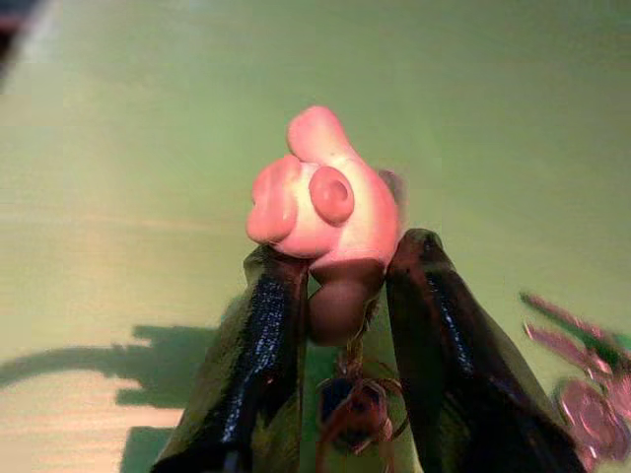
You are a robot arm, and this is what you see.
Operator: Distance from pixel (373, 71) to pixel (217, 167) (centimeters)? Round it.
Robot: 10 cm
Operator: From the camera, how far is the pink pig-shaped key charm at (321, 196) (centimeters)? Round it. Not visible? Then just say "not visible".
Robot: 8 cm
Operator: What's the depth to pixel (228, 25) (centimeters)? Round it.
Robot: 19 cm
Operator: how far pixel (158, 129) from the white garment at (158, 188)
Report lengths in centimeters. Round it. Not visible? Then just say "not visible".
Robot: not visible
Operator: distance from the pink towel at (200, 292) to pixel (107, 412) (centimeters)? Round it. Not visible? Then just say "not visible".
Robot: not visible
